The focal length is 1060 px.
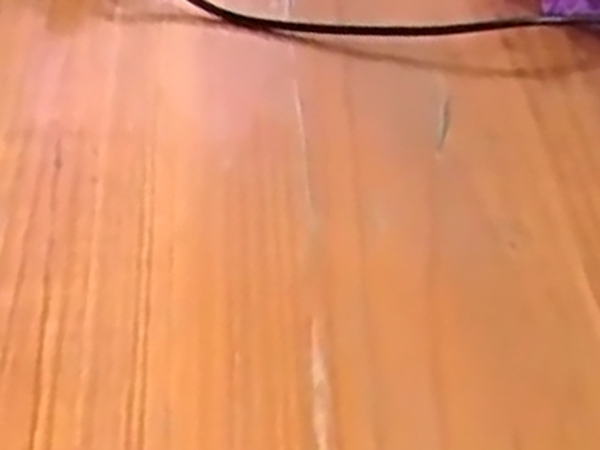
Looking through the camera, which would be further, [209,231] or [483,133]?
[483,133]

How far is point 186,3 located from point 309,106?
2.55 inches

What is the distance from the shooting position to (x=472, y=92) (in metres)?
0.379

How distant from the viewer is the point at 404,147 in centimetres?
34.5

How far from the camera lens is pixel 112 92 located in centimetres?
34.0

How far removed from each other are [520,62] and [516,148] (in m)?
0.049

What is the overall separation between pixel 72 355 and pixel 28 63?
123mm

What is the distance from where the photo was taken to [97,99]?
337 millimetres

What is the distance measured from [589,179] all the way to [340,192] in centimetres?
8.5

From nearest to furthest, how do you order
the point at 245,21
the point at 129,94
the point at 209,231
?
1. the point at 209,231
2. the point at 129,94
3. the point at 245,21

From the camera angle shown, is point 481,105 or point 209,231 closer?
point 209,231

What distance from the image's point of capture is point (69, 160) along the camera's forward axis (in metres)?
0.315

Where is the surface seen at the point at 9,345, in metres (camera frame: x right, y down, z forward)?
(-0.074, 0.031, 0.268)

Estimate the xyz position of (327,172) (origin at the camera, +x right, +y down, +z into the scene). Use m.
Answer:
(0.009, -0.016, 0.331)

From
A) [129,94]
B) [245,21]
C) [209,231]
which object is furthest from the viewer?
[245,21]

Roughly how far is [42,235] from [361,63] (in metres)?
0.141

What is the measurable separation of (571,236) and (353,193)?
0.220 ft

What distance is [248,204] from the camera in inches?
12.43

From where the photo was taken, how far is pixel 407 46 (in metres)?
0.384

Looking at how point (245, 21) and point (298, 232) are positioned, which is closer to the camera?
point (298, 232)

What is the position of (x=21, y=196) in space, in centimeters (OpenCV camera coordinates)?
(-8.1, -0.8, 30.6)

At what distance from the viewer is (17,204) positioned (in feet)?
0.996

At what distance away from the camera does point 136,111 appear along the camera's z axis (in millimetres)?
337
